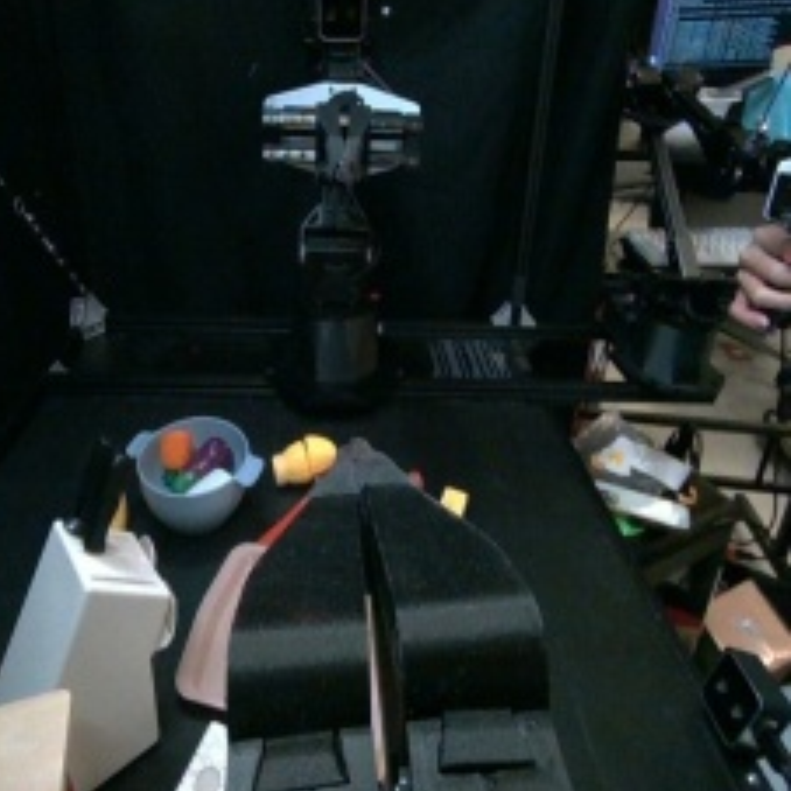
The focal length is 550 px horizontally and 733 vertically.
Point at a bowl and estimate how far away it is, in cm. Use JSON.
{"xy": [218, 495], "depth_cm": 56.8}
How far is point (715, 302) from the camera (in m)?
0.766
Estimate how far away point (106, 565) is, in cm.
37.4
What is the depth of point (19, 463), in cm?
68.4
